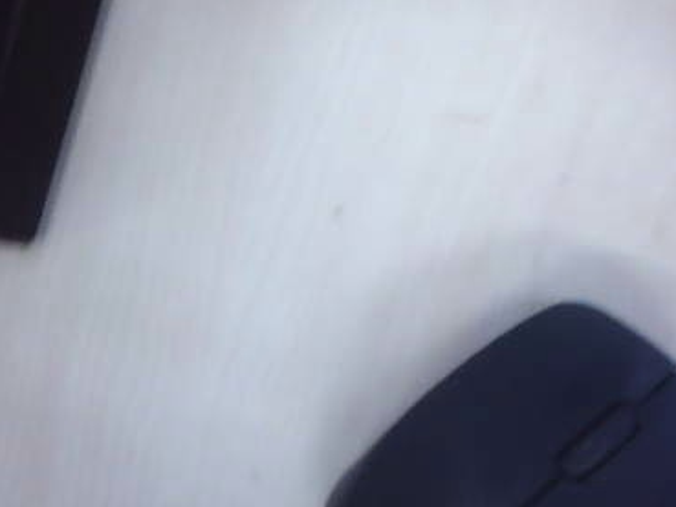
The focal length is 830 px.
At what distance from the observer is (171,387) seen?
23.3cm

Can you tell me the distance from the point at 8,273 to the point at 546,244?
155mm

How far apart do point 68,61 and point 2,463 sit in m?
0.117

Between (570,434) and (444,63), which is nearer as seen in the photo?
(570,434)

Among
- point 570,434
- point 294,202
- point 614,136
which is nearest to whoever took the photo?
point 570,434

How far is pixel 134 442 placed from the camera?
236 millimetres

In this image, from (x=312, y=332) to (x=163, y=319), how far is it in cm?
4.3

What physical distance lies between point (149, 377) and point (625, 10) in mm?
158

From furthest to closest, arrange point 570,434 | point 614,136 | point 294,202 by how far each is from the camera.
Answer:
1. point 294,202
2. point 614,136
3. point 570,434

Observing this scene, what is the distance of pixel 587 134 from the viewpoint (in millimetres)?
199

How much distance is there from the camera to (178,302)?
233 mm

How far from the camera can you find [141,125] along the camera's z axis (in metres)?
0.237

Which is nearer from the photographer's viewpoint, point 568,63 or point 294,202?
point 568,63

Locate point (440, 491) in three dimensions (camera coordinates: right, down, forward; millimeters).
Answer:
(22, 51, 179)

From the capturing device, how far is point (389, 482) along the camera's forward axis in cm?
18.7

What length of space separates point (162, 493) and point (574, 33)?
16.3 cm

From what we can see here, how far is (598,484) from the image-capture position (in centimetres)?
16.7

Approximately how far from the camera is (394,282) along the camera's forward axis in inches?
8.40

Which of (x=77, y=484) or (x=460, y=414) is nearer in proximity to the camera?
(x=460, y=414)

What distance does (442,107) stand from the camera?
0.690 feet

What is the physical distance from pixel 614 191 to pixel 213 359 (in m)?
0.114

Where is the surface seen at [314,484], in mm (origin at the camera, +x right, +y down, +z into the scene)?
(-6, 60, 220)

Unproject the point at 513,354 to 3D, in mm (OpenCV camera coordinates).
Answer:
(39, 22, 182)
